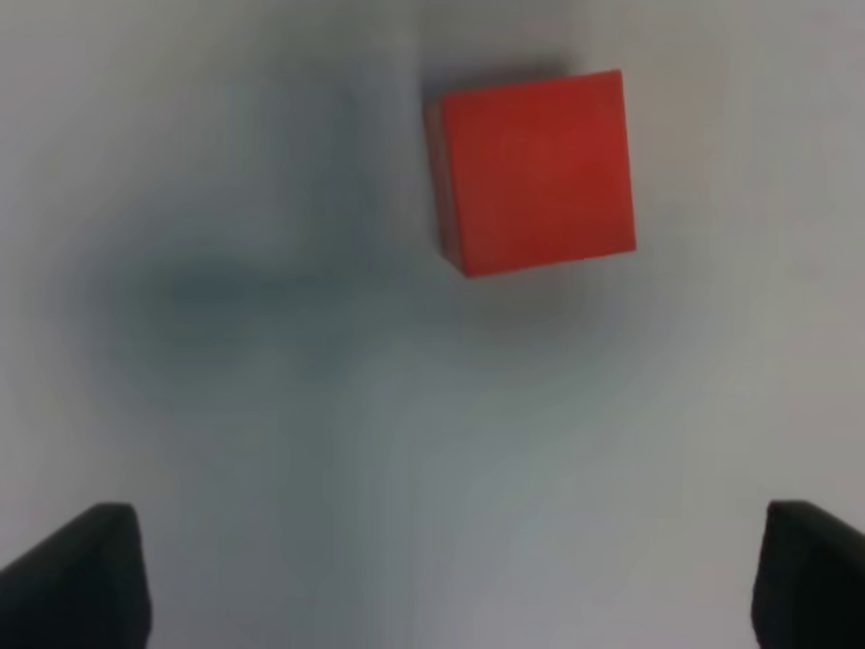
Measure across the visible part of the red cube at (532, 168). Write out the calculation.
Real size ≈ 4.0 cm
Opposite edges: (520, 81), (546, 265)
Size in the image = √((546 − 520)² + (265 − 81)²) = 186 px
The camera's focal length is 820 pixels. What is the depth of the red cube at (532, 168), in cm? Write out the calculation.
Depth = focal length × real size ÷ size in the image = 820 × 4.0 ÷ 186 = 17.6 cm
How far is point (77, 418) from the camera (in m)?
0.21
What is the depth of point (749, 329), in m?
0.23
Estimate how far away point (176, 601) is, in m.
0.23
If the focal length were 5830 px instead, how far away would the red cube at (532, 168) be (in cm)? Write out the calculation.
Depth = focal length × real size ÷ size in the image = 5830 × 4.0 ÷ 186 = 125.4 cm
